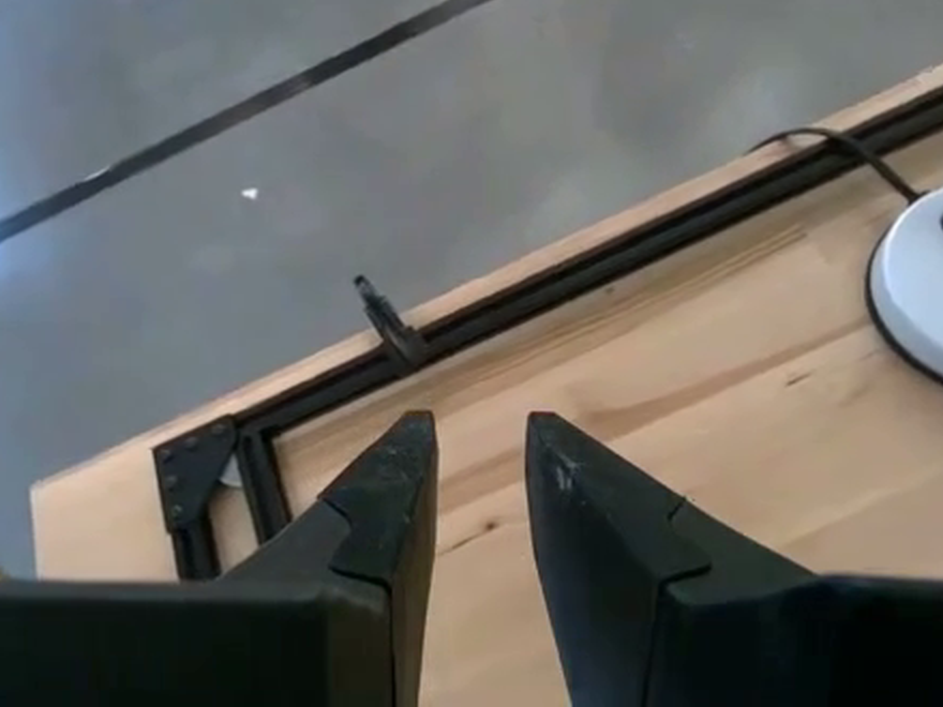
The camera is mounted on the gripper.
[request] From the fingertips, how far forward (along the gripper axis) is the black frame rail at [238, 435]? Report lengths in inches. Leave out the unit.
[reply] 12.2
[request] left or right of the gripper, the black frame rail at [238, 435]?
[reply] left
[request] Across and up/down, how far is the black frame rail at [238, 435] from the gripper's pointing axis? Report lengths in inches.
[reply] 5.2 to the left and 6.7 down
